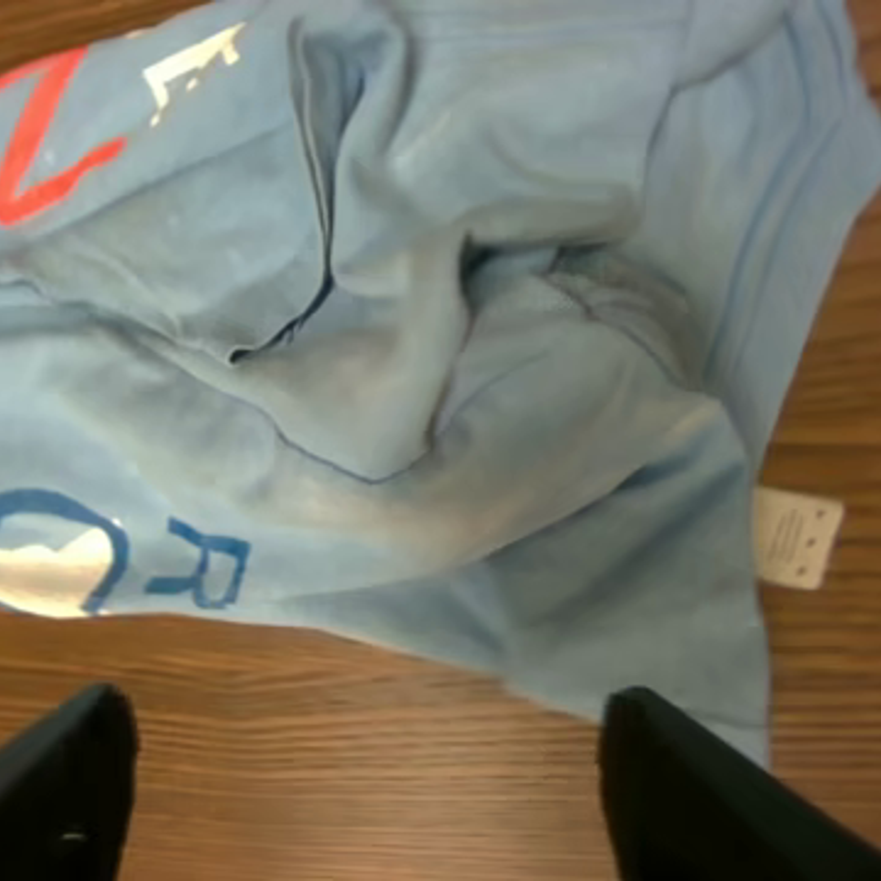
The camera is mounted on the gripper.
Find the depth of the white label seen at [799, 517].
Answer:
21.7 cm
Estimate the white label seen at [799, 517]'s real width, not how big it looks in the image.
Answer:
2.1 cm
